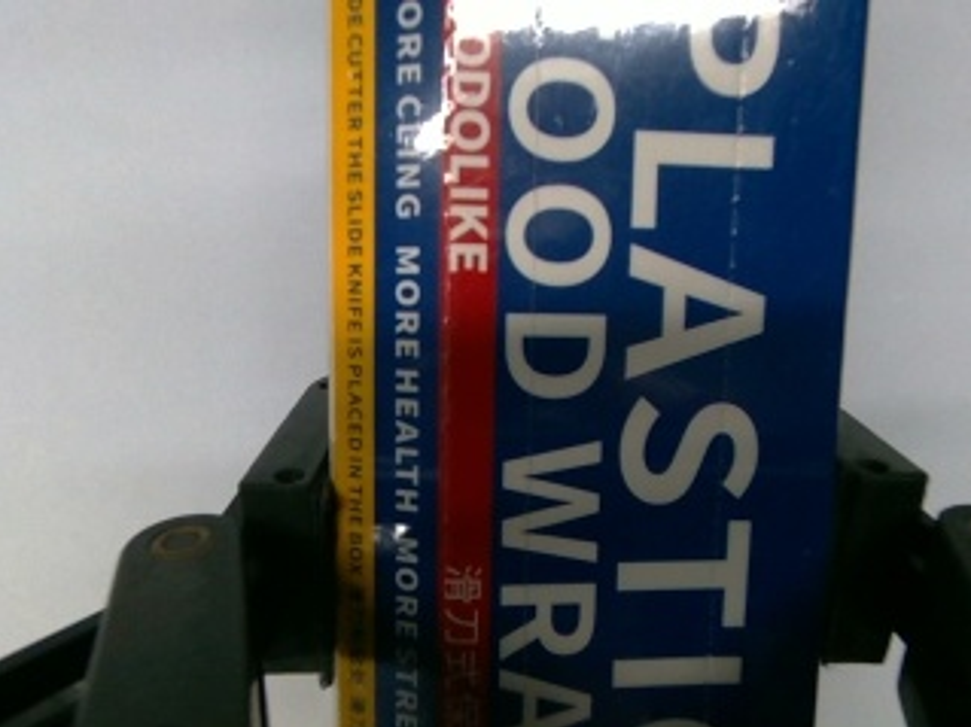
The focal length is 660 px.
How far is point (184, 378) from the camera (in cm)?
11.9
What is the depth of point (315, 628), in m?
0.064
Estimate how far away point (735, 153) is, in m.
0.054
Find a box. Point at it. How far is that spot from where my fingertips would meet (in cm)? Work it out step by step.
Where the fingertips would meet: at (547, 403), depth ~ 11.2 cm
Box: at (592, 150), depth ~ 5.4 cm
Forward = object depth - fingertip depth = 5.4 - 11.2 = -5.8 cm
Right of the fingertips ~ -0.1 cm
Down from the fingertips ~ -2.4 cm
Straight-line distance = sqrt(forward**2 + right**2 + down**2) = sqrt((-5.8)**2 + (-0.1)**2 + (-2.4)**2) = 6.3 cm
